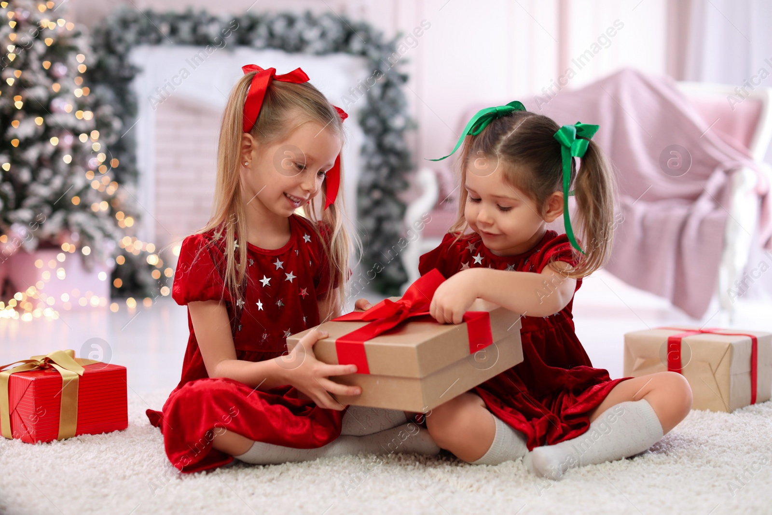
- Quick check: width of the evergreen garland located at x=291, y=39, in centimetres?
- About 132.4 cm
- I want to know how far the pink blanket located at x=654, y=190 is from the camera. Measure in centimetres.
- About 312.1 cm
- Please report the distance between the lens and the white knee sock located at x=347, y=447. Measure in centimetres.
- About 148.8 cm
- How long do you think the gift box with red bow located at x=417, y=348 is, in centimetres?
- About 31.3 cm
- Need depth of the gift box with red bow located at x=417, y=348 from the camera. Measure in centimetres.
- About 129.1 cm
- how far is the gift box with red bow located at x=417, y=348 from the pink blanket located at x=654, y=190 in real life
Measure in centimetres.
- About 202.5 cm
